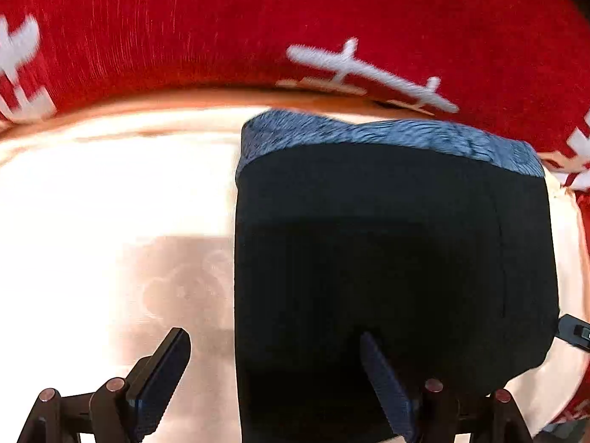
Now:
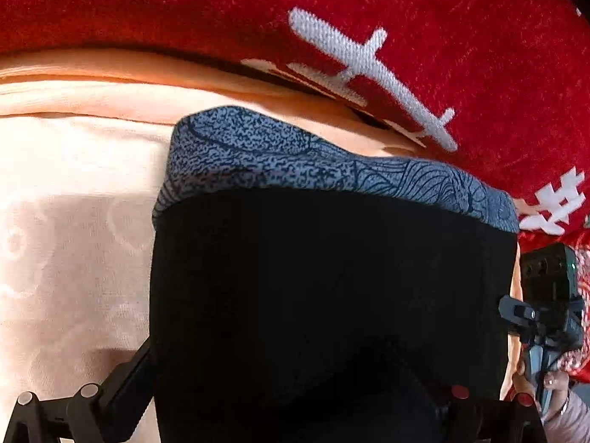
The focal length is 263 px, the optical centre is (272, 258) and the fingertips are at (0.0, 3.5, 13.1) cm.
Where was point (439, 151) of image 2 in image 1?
[446, 115]
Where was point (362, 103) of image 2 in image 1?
[363, 92]
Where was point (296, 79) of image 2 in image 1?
[313, 88]
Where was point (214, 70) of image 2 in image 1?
[266, 92]
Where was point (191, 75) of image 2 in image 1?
[249, 98]
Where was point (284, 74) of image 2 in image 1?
[305, 86]
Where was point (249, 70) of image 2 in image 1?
[284, 89]
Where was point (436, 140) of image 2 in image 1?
[434, 105]
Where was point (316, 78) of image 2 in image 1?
[324, 84]
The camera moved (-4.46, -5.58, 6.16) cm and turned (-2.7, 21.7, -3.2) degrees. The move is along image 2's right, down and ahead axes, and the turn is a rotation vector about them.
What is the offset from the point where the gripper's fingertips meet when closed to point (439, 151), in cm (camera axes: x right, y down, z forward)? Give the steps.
In image 1: (446, 115)
Lens distortion: too large to triangulate
Estimated depth ≈ 18.4 cm
Right of the camera ≈ 14.8 cm
Down from the camera ≈ -9.5 cm
Offset = (right, down, depth) - fingertips = (14.8, -9.5, 18.4) - (0.0, 3.5, 13.1) = (14.8, -13.0, 5.3) cm
Between the fingers? no
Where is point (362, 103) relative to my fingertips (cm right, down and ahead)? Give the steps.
In image 1: (363, 92)
Lens distortion: too large to triangulate
Estimated depth ≈ 14.5 cm
Right of the camera ≈ 6.0 cm
Down from the camera ≈ -10.3 cm
Offset = (right, down, depth) - fingertips = (6.0, -10.3, 14.5) - (0.0, 3.5, 13.1) = (6.0, -13.8, 1.4) cm
Between the fingers? no
